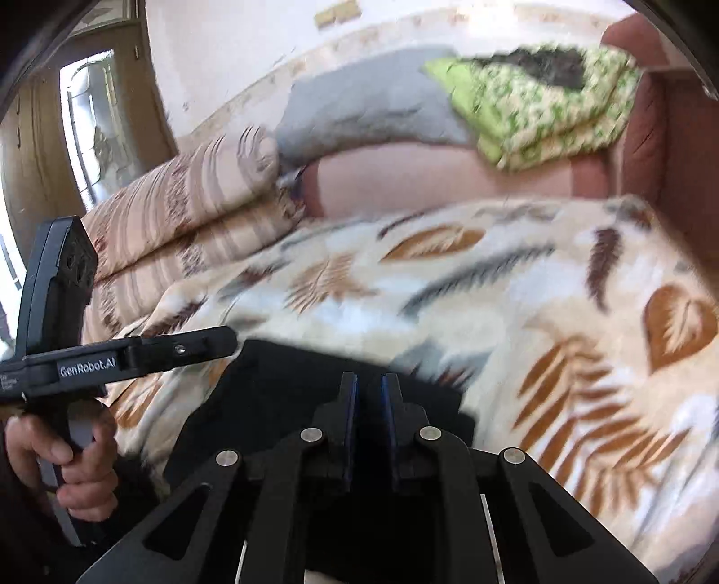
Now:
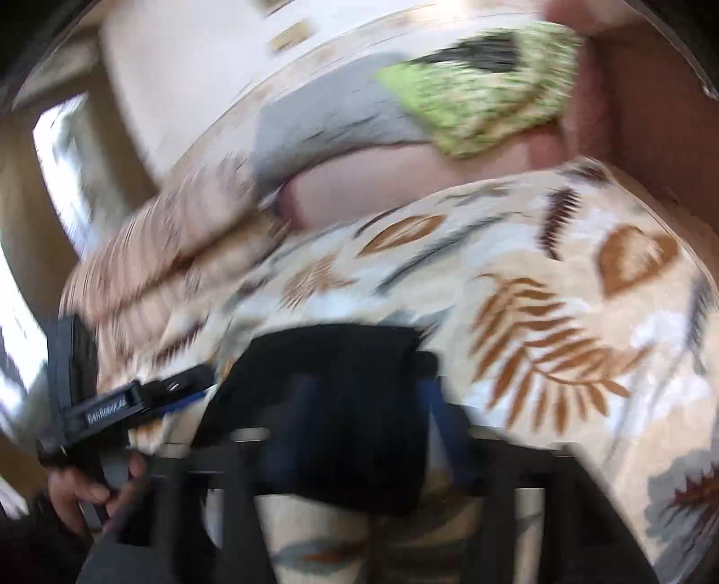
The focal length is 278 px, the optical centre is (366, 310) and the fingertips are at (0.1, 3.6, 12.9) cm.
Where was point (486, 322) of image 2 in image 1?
[536, 386]
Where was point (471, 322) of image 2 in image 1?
[520, 382]
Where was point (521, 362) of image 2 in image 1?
[567, 440]
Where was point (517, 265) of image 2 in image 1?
[571, 318]
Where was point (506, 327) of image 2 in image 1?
[556, 396]
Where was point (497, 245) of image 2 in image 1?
[548, 286]
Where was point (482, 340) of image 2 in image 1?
[530, 407]
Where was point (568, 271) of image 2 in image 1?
[616, 330]
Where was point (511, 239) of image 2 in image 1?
[562, 280]
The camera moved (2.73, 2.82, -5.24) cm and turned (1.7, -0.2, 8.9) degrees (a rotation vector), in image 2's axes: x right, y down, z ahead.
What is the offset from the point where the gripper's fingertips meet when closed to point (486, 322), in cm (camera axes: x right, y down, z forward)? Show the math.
Same point in image 1: (536, 386)
Lens distortion: too large to triangulate
Estimated depth ~ 21.2 cm
Right of the camera ~ 9.8 cm
Down from the camera ~ 1.0 cm
From the fingertips = (right, down, depth) - fingertips = (9.8, 1.0, 21.2) - (0.1, 3.6, 12.9) = (9.7, -2.6, 8.3) cm
Between the fingers? no
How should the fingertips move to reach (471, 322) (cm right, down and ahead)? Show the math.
Same point in image 1: (520, 382)
Lens distortion: too large to triangulate
Estimated depth ~ 22.4 cm
Right of the camera ~ 8.9 cm
Down from the camera ~ 1.0 cm
From the fingertips = (right, down, depth) - fingertips = (8.9, 1.0, 22.4) - (0.1, 3.6, 12.9) = (8.8, -2.6, 9.5) cm
Between the fingers? no
